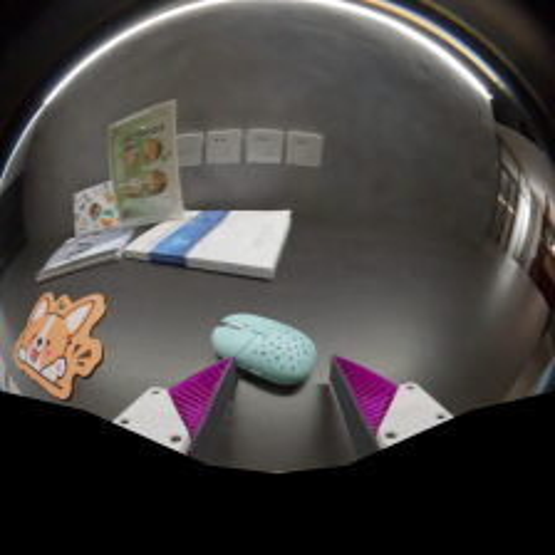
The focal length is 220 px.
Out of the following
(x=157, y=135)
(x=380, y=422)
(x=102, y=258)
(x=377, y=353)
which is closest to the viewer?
(x=380, y=422)

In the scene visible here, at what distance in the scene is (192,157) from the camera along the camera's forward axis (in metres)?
0.532

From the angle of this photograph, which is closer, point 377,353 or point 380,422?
point 380,422

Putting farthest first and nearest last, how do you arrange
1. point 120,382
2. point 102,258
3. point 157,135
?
1. point 157,135
2. point 102,258
3. point 120,382

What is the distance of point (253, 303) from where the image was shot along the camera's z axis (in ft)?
0.963

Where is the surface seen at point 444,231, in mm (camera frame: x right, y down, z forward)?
(707, -192, 697)

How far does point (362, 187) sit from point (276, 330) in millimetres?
605

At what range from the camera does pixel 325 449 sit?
5.19 inches

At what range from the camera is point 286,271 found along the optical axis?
37.1 centimetres

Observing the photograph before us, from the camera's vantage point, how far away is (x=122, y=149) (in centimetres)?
41.3

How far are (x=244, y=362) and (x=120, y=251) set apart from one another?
16.12 inches

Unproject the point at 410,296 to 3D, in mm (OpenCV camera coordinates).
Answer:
(228, 33, 323)

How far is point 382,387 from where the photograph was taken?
0.332 feet

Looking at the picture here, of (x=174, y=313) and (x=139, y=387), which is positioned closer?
(x=139, y=387)

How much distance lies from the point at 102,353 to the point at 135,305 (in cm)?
9.8

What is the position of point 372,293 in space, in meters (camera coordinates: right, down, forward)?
(0.153, 0.027, 0.326)

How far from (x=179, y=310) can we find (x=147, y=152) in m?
0.476

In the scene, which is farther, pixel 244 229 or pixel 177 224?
pixel 177 224

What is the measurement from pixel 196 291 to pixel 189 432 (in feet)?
0.856

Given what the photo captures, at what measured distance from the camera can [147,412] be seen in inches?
2.80

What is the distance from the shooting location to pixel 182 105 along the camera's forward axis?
43.5 cm

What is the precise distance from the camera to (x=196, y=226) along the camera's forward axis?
476 millimetres

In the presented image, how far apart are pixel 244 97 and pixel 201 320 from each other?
594 mm
